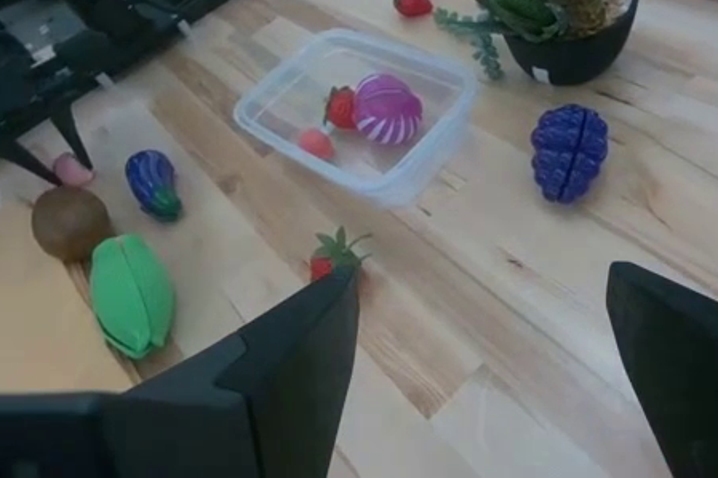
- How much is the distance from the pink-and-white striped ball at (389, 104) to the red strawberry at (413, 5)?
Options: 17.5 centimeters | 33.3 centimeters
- 17.5 centimeters
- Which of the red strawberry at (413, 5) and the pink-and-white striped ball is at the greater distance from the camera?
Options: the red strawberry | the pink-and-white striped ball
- the red strawberry
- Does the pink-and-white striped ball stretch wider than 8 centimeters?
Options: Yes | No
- No
